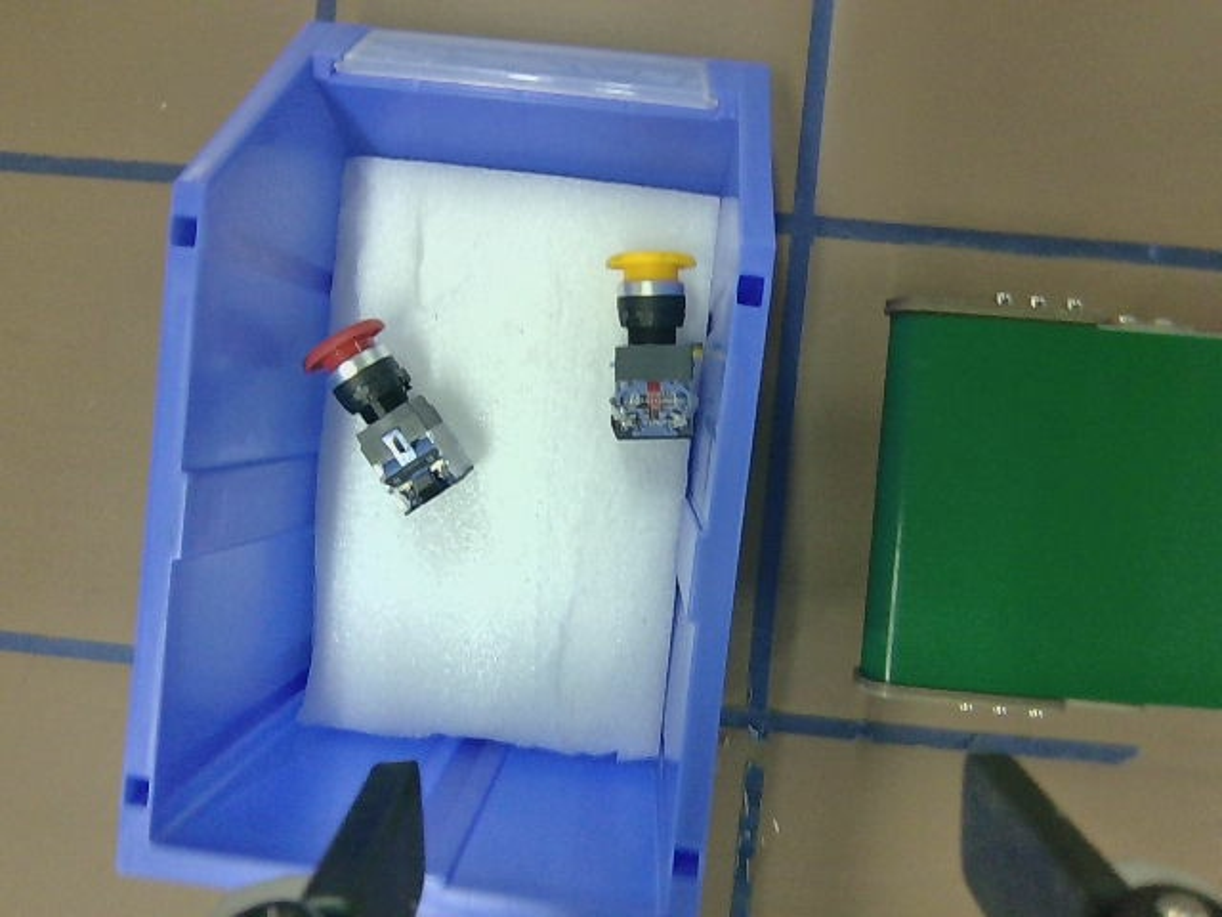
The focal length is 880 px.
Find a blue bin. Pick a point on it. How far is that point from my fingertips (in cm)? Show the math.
Where the fingertips would meet: pixel (684, 778), depth ≈ 16.0 cm
Blue bin: pixel (239, 791), depth ≈ 35.3 cm
Ahead = object depth - fingertip depth = 35.3 - 16.0 = 19.3 cm
Right of the fingertips ≈ -16.4 cm
Down from the fingertips ≈ 7.6 cm
Total distance = √(ahead² + right² + down²) = √(19.3² + (-16.4)² + 7.6²) = 26.4 cm
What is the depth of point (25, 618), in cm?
43.9
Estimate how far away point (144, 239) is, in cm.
42.9
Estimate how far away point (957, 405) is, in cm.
35.1
